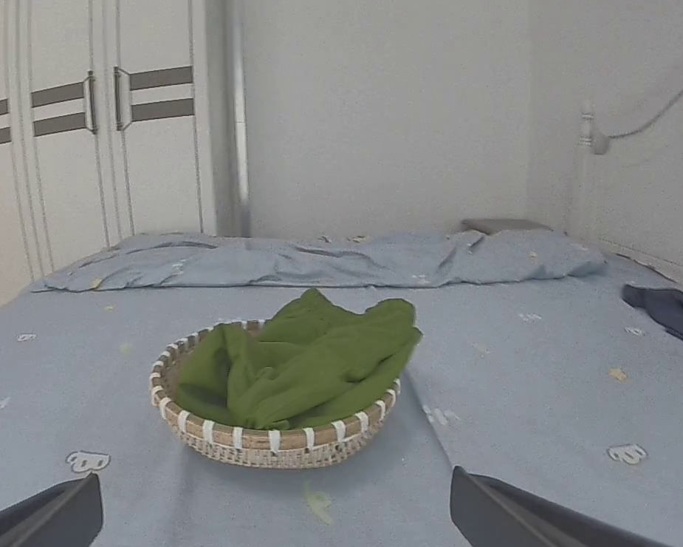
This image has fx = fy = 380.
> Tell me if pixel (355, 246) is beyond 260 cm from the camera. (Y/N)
N
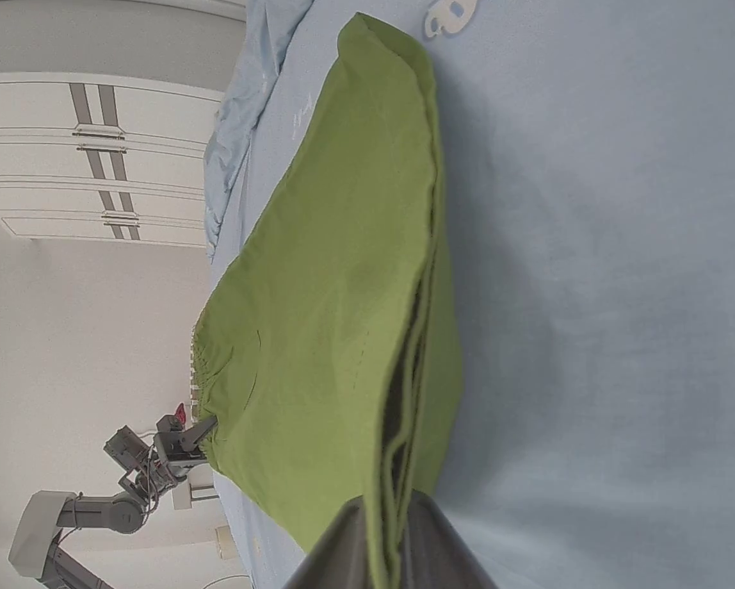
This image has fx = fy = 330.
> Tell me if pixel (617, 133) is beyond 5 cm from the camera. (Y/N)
Y
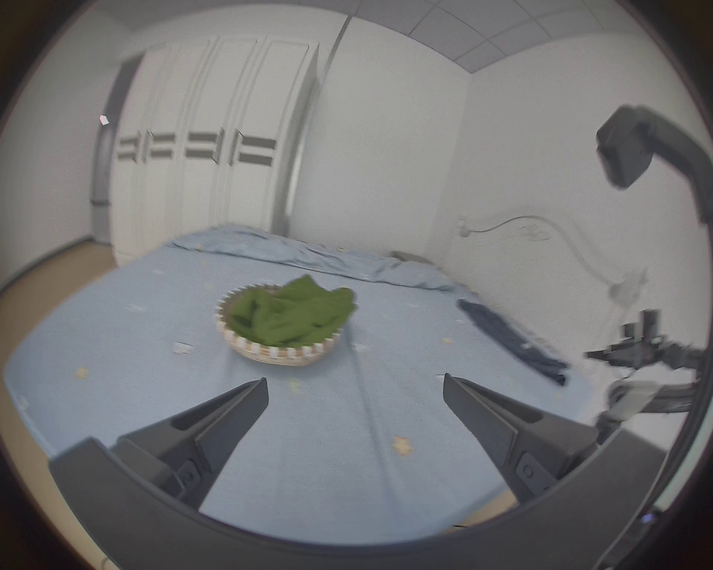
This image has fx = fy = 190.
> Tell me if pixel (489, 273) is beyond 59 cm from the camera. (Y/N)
Y
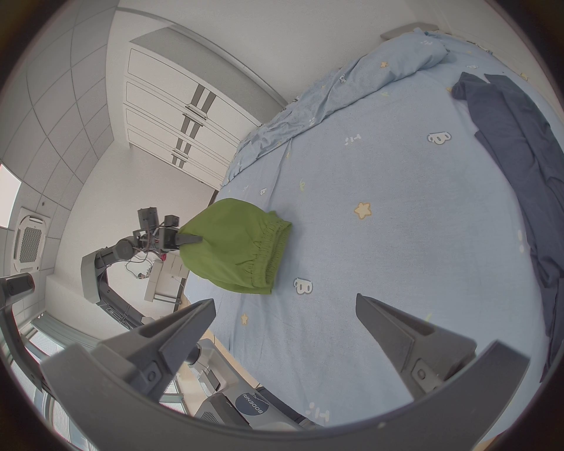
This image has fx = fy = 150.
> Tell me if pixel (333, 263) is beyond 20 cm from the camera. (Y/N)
Y
